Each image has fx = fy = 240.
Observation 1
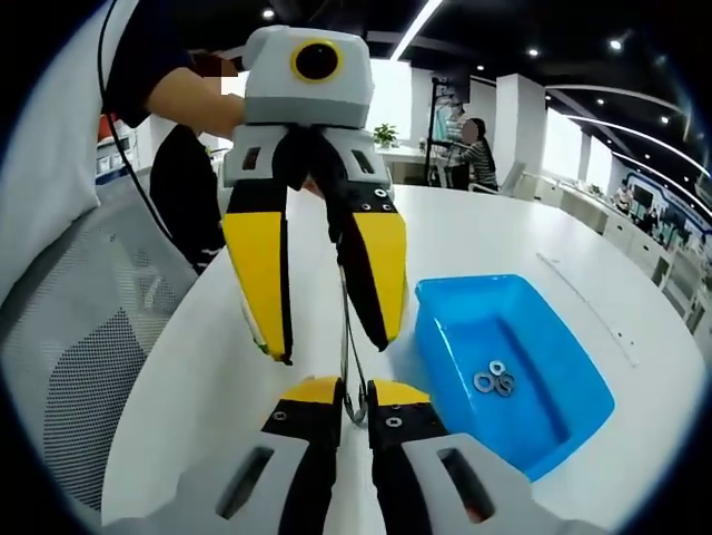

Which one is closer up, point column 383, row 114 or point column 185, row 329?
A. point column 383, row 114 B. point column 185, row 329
B. point column 185, row 329

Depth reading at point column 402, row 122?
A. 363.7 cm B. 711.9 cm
A. 363.7 cm

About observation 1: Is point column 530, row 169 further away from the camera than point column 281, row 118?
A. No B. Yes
B. Yes

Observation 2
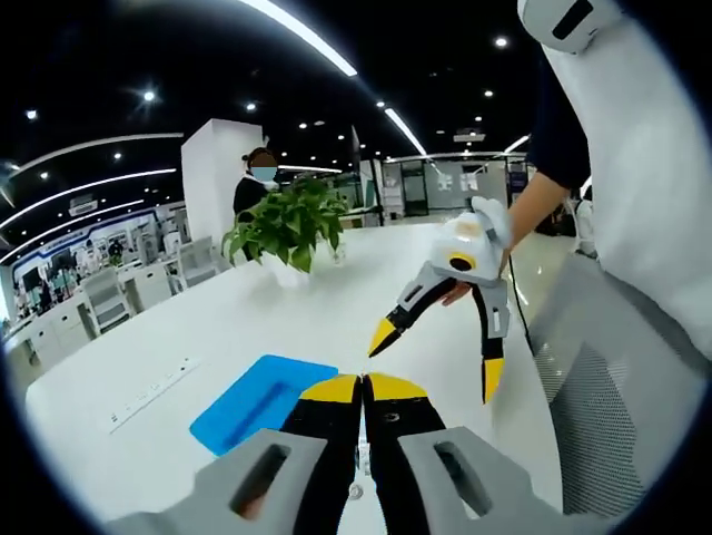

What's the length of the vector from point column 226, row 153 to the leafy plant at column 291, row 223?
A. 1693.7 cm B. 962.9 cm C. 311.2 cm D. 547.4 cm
C. 311.2 cm

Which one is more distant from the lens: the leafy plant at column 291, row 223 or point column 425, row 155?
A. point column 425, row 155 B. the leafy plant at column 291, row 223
A. point column 425, row 155

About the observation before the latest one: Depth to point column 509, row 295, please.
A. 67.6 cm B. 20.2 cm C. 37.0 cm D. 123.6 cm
B. 20.2 cm

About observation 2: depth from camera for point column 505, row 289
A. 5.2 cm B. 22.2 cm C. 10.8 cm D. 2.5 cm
B. 22.2 cm

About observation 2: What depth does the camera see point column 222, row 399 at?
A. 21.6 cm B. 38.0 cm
A. 21.6 cm

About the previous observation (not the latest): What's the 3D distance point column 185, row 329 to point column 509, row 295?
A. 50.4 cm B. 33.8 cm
B. 33.8 cm

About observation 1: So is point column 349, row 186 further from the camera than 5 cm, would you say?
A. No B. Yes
B. Yes

